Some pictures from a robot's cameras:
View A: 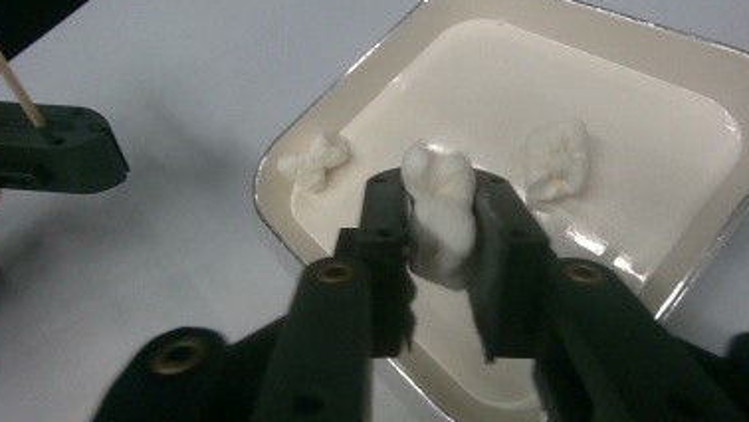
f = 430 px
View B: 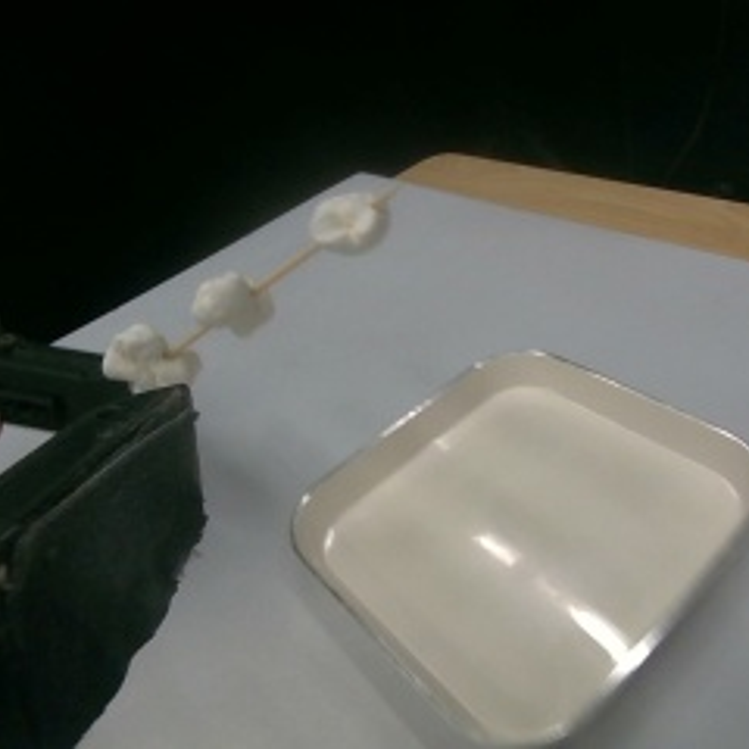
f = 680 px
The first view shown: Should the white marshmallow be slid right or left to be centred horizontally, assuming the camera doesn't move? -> Left
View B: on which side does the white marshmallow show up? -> Left
